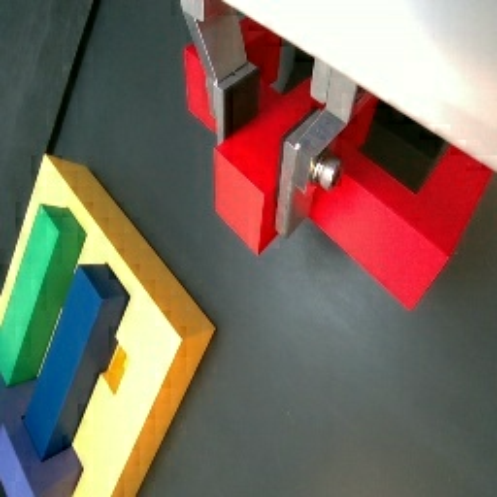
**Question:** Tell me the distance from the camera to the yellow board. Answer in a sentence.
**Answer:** I'd say 245 millimeters.

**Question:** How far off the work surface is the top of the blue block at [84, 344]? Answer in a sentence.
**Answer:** It reaches 82 millimeters.

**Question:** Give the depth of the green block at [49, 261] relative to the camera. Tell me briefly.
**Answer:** Somewhere near 273 millimeters.

